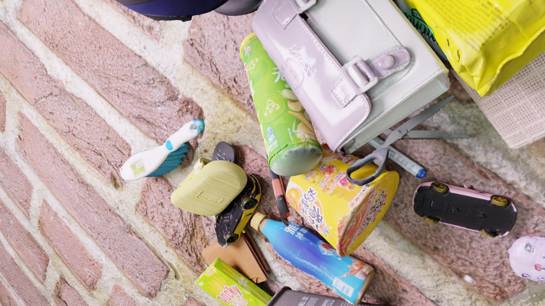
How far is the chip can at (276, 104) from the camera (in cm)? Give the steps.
Opposite edges: (252, 32), (299, 174)
Real size across the view ~ 20.8 cm
Size in the image = sqrt((299 - 252)**2 + (174 - 32)**2) = 150 px
Focal length ~ 390 px
Distance = focal length * real size / size in the image = 390 * 20.8 / 150 = 54.1 cm
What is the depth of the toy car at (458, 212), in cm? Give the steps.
Opposite edges: (413, 197), (516, 220)
Real size across the view ~ 13.8 cm
Size in the image = sqrt((516 - 413)**2 + (220 - 197)**2) = 106 px
Distance = focal length * real size / size in the image = 390 * 13.8 / 106 = 50.8 cm
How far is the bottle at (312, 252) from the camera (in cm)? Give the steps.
Opposite edges: (251, 220), (367, 289)
Real size across the view ~ 22.4 cm
Size in the image = sqrt((367 - 251)**2 + (289 - 220)**2) = 135 px
Distance = focal length * real size / size in the image = 390 * 22.4 / 135 = 64.7 cm
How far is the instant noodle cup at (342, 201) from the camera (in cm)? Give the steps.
Opposite edges: (327, 241), (396, 171)
Real size across the view ~ 14.0 cm
Size in the image = sqrt((396 - 327)**2 + (241 - 171)**2) = 98 px
Distance = focal length * real size / size in the image = 390 * 14.0 / 98 = 55.7 cm
